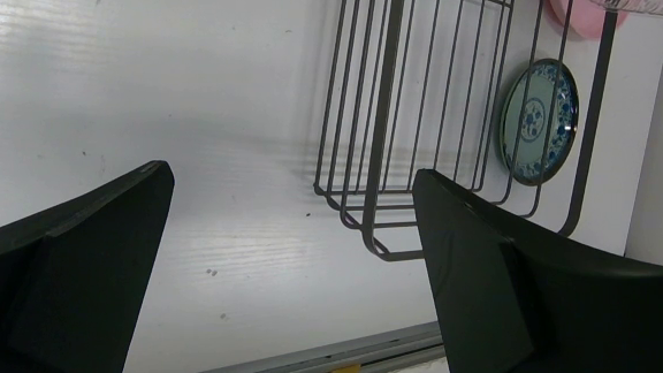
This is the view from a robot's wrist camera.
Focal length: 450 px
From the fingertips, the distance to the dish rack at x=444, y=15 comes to 33.9 cm.
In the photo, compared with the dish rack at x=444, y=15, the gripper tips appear lower.
